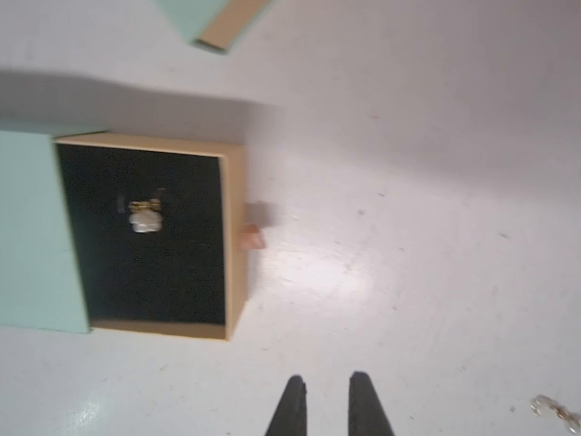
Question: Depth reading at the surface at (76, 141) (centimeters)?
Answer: 13.7 centimetres

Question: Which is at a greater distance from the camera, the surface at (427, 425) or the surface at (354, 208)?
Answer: the surface at (427, 425)

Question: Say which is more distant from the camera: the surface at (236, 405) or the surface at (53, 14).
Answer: the surface at (236, 405)

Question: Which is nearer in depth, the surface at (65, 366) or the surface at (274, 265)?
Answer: the surface at (274, 265)

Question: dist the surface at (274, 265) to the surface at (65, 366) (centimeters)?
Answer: 15.5 centimetres

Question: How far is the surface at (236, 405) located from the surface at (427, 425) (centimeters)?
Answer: 12.1 centimetres

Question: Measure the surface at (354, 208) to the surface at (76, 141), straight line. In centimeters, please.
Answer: 13.0 centimetres

